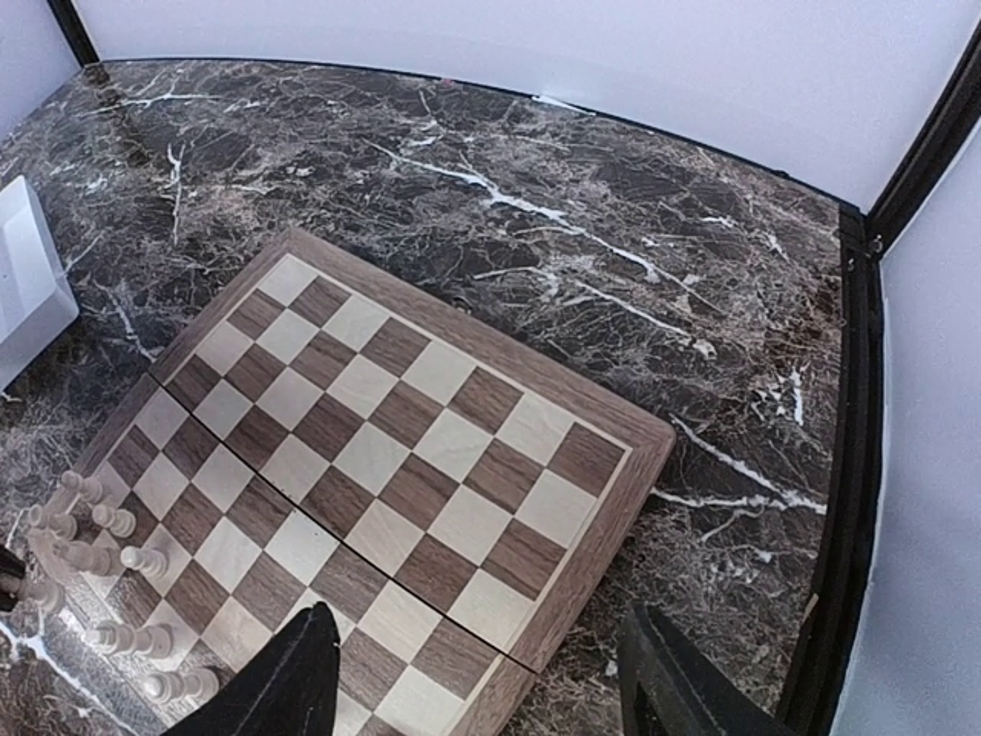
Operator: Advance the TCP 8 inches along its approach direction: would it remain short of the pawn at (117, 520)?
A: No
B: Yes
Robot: A
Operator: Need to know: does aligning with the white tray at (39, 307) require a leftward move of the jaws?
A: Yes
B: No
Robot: A
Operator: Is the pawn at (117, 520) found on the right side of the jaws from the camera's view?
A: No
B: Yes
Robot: A
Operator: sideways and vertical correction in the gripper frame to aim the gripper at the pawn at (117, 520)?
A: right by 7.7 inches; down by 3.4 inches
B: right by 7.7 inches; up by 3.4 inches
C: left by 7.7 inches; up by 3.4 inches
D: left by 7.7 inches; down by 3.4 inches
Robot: D
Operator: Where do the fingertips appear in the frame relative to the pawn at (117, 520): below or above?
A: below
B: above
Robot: A
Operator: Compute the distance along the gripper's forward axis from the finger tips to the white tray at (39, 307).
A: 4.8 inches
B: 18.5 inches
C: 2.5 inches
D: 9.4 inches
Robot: D
